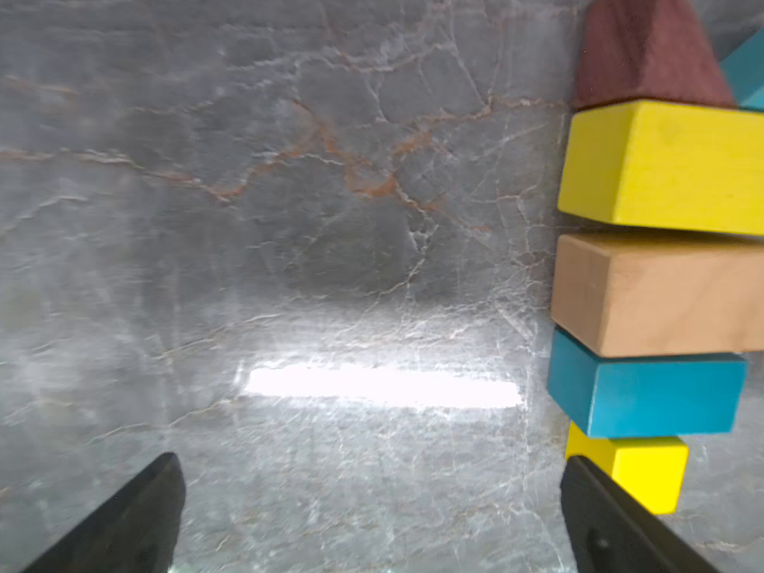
Report the horizontal and vertical correction that brings the gripper in line with the yellow brick at (x=666, y=165). Give it in cm. Format: JSON Count right and down as positive.
Answer: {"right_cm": 7.5, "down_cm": -6.3}
Tool tip moves 2 centimetres along its heading. Still short of the yellow brick at (x=666, y=165) afterwards? Format: JSON
Answer: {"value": true}
